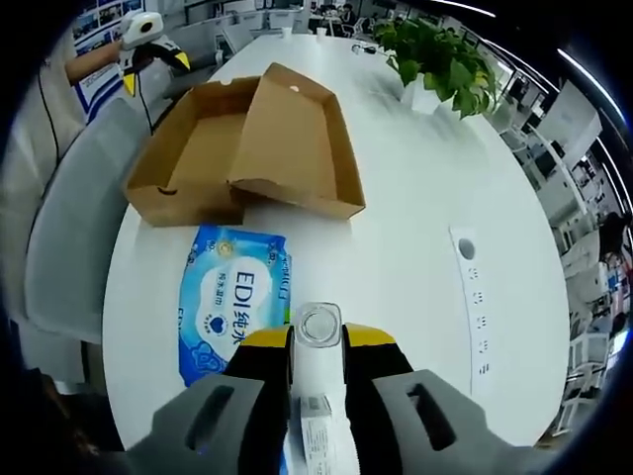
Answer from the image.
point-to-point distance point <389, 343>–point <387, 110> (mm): 552
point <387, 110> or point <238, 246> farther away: point <387, 110>
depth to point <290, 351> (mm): 85
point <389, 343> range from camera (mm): 80
